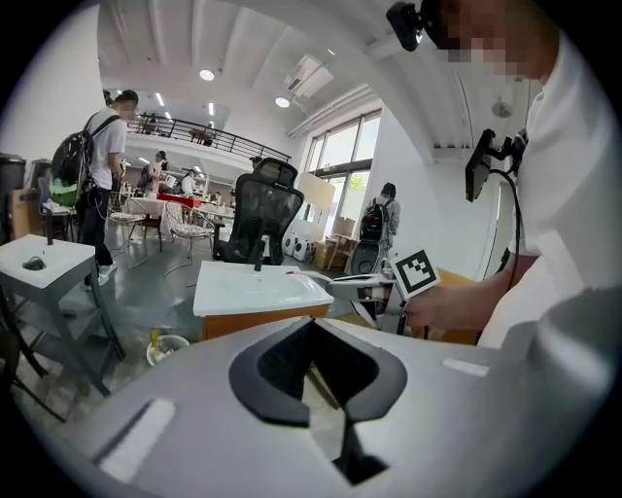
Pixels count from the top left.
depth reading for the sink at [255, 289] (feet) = 2.0
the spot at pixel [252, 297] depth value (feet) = 1.8
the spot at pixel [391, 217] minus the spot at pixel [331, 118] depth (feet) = -8.0
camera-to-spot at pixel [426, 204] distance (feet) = 6.4
